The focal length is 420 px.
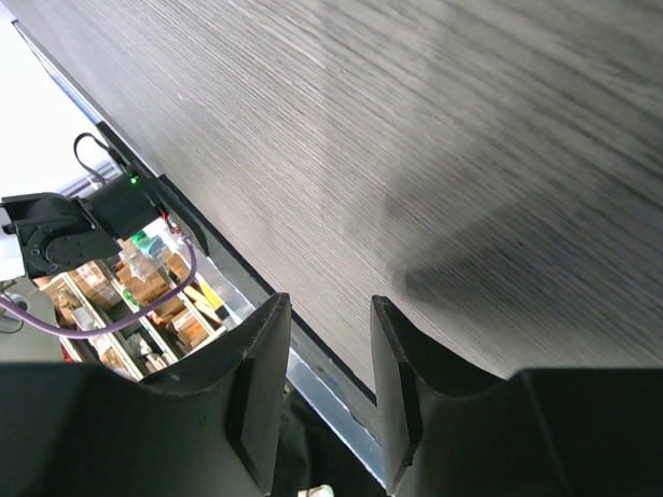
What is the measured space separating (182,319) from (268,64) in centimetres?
344.7

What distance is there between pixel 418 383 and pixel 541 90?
50mm

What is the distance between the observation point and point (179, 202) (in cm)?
41.9

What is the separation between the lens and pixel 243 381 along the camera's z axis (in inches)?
3.01

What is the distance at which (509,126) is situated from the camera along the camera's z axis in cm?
7.1

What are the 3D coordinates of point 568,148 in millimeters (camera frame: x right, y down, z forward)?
(37, -16, 65)

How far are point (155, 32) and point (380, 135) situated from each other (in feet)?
0.41

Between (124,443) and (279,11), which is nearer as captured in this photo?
(124,443)

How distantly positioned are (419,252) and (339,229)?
43 millimetres

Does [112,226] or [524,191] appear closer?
[524,191]

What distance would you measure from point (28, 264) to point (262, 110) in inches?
14.96

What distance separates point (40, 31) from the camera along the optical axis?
1.360 ft

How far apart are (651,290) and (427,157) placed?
4.8 cm

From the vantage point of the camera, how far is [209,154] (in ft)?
0.75

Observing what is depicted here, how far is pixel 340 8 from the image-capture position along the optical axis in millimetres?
83

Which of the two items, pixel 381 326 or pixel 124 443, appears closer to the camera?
pixel 124 443

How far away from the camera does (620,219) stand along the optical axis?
6.5 cm

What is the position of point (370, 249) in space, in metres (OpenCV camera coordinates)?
(0.013, 0.000, 0.147)

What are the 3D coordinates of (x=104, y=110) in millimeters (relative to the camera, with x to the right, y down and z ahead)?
(-237, -144, 439)

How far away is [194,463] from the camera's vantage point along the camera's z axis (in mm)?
58

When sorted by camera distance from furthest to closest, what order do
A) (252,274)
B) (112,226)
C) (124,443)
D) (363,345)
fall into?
(112,226) > (252,274) > (363,345) > (124,443)

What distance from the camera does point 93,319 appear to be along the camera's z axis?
325.5 cm

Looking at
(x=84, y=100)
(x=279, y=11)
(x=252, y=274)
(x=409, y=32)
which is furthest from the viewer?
(x=84, y=100)
